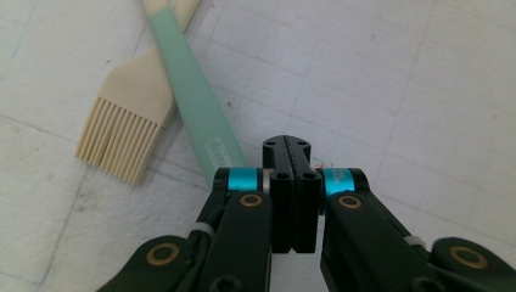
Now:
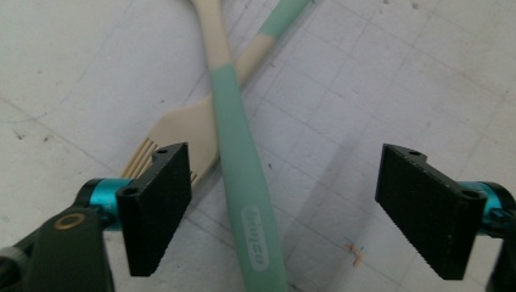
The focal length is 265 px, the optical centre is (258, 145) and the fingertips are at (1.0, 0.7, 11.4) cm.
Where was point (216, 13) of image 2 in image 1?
out of view
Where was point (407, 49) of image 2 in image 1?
out of view
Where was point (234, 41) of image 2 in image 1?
out of view
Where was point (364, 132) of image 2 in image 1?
[314, 54]
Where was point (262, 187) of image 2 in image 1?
[223, 121]
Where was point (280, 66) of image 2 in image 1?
[220, 5]
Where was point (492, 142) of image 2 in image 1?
[433, 43]
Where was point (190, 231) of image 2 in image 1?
[163, 183]
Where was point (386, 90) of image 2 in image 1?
[327, 11]
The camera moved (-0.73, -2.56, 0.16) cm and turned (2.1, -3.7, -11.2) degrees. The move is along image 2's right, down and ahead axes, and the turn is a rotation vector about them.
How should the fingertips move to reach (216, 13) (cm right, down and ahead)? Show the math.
Same point in image 1: out of view, so can't triangulate
Depth ~ 12.8 cm
Right of the camera = (x - centre x) * depth / focal length = (216 - 258) * 12.8 / 265 = -2.0 cm
Down from the camera = (y - centre y) * depth / focal length = (13 - 145) * 12.8 / 265 = -6.4 cm
Offset = (right, down, depth) - fingertips = (-2.0, -6.4, 12.8) - (1.0, 0.7, 11.4) = (-3.0, -7.1, 1.4) cm
Between the fingers? no
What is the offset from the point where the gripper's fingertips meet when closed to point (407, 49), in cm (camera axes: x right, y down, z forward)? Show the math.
Same point in image 1: out of view, so can't triangulate
Depth ~ 12.5 cm
Right of the camera = (x - centre x) * depth / focal length = (407 - 258) * 12.5 / 265 = 7.0 cm
Down from the camera = (y - centre y) * depth / focal length = (49 - 145) * 12.5 / 265 = -4.5 cm
Offset = (right, down, depth) - fingertips = (7.0, -4.5, 12.5) - (1.0, 0.7, 11.4) = (6.0, -5.2, 1.1) cm
Between the fingers? no
